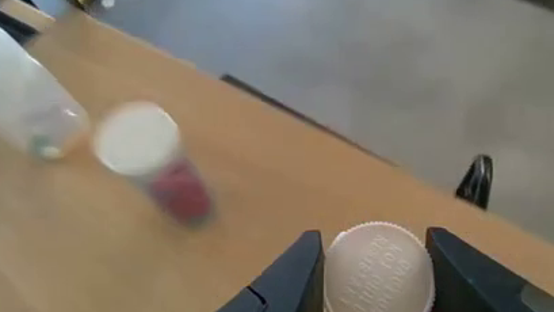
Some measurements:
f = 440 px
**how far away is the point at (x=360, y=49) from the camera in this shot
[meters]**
Roughly 1.50 m.

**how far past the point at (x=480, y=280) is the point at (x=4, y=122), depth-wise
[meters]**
Roughly 0.13 m.

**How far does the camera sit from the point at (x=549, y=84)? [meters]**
Roughly 1.32 m.

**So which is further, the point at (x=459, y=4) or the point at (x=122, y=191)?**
The point at (x=459, y=4).

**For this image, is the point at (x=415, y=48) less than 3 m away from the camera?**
Yep.

